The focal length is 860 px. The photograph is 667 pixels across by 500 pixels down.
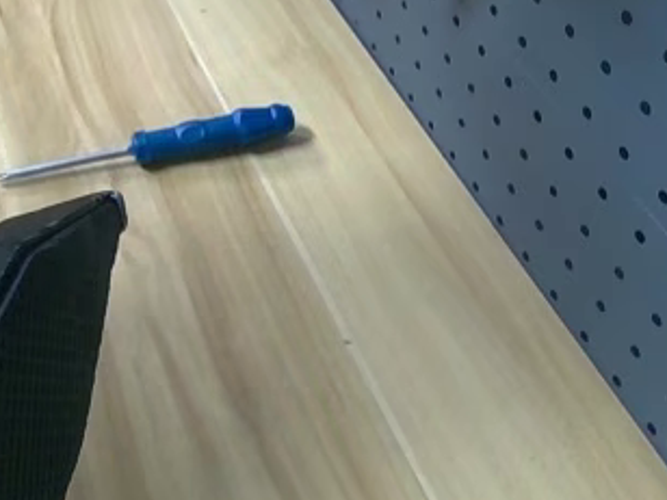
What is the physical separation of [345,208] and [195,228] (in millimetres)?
76

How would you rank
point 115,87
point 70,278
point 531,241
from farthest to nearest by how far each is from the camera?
point 115,87 > point 531,241 > point 70,278

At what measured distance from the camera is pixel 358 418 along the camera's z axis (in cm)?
36.6

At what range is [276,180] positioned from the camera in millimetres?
446

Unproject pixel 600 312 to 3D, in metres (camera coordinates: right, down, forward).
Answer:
(0.115, 0.026, 0.371)

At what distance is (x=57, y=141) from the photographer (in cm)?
45.3

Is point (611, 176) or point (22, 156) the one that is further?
point (22, 156)

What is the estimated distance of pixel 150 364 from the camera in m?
0.375

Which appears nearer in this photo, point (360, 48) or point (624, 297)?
point (624, 297)

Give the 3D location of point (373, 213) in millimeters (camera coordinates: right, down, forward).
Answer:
(21, -19, 436)

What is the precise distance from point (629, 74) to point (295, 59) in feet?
0.817

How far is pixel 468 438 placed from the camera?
365 millimetres

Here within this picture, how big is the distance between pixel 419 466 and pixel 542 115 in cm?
15.5

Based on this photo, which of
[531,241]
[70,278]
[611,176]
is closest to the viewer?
[70,278]

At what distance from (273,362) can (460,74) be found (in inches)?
6.63

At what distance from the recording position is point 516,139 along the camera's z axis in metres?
0.392

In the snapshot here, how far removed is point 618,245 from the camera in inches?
13.63

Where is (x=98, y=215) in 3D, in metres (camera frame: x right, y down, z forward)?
(-0.026, -0.004, 0.097)

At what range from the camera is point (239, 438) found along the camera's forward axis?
358mm

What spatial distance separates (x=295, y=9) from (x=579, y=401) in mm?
304

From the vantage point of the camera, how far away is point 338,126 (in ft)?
1.557

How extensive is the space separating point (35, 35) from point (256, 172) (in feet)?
0.577

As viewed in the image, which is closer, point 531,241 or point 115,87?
point 531,241
